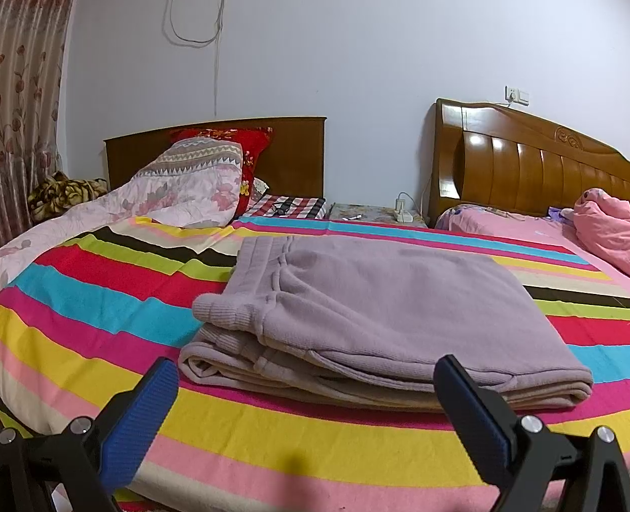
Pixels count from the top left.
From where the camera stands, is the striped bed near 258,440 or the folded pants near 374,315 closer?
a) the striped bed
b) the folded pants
a
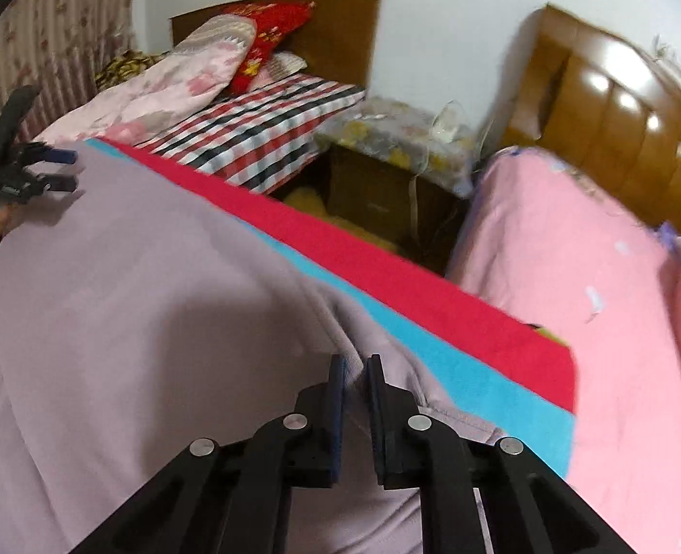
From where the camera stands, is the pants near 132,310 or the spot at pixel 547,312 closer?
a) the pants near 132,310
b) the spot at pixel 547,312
a
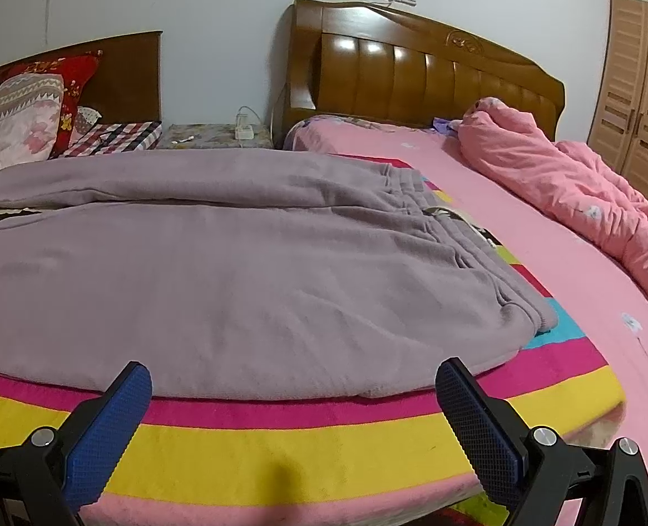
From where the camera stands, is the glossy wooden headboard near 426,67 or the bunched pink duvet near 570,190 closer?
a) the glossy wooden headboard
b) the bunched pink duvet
b
